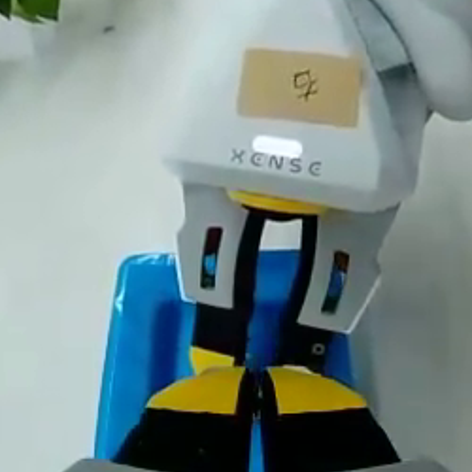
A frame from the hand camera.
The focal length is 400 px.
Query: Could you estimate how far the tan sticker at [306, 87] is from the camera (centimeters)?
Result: Close to 8.1 cm.
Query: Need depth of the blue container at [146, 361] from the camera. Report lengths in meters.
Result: Looks like 0.216 m.
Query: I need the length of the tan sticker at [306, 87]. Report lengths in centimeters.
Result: It's 2.5 cm long.
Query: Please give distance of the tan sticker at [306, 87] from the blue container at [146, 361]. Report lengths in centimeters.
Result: It comes to 19.8 cm.
